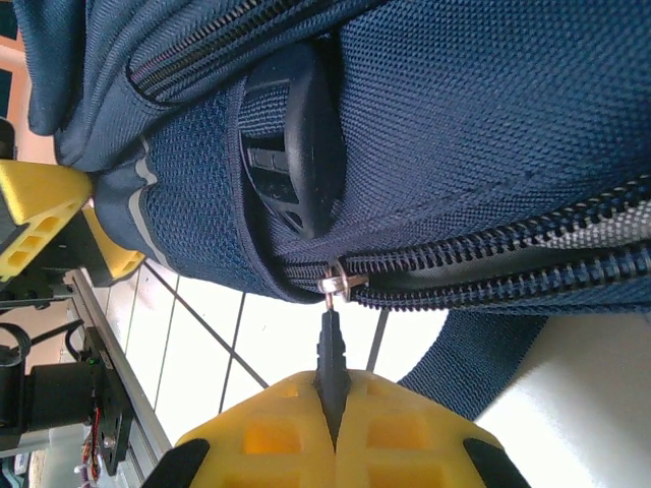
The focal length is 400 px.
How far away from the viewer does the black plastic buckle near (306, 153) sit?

3.2 inches

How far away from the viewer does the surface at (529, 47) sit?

2.5 inches

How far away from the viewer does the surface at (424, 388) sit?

5.0 inches

